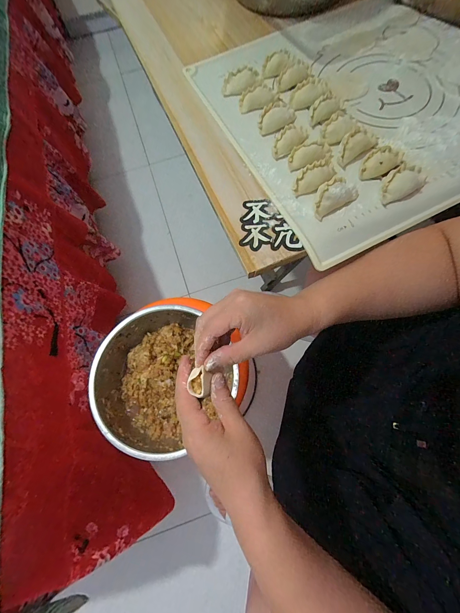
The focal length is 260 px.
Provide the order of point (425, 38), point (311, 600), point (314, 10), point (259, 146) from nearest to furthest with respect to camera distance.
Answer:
point (311, 600) < point (259, 146) < point (425, 38) < point (314, 10)

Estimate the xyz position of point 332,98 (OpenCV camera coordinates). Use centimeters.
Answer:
(13.8, -28.0, 35.0)

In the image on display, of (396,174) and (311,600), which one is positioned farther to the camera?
(396,174)

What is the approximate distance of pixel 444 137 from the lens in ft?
1.110

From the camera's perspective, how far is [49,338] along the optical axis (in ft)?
1.548

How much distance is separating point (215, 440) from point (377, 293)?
8.69 inches

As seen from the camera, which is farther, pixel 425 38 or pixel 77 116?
pixel 77 116

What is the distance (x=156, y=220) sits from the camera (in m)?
0.999

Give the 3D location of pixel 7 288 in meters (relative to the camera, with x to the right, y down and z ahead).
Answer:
(-0.356, -0.029, 0.417)

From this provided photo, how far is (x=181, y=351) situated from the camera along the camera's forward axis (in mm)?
462

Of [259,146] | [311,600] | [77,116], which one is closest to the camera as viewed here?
[311,600]

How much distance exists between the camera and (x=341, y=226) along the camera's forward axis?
11.91 inches

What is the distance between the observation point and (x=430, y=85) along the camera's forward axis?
37.1 cm

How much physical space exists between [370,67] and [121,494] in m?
0.805

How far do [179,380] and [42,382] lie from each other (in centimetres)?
31.0

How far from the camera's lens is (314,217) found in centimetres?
30.7

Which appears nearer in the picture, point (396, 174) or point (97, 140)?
point (396, 174)

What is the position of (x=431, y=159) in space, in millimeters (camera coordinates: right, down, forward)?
(253, -185, 328)

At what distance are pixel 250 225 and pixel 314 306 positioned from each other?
124 millimetres

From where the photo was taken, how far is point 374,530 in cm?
32.4

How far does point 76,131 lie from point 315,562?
1.314 metres

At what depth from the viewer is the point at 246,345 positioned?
0.253m

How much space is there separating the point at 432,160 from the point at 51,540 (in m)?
0.702
